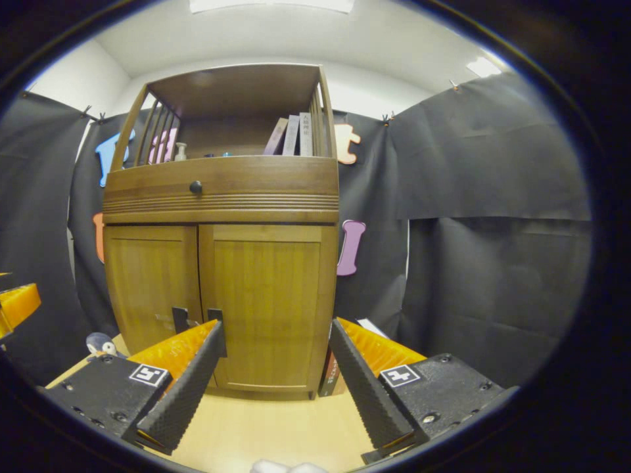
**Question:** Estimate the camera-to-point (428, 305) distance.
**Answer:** 0.841 meters

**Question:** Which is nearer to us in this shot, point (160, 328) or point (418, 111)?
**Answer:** Point (160, 328)

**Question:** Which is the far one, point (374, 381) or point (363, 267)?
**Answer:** Point (363, 267)

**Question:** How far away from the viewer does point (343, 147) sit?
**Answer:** 1.003 meters

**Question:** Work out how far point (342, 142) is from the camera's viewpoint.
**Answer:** 1.003 meters

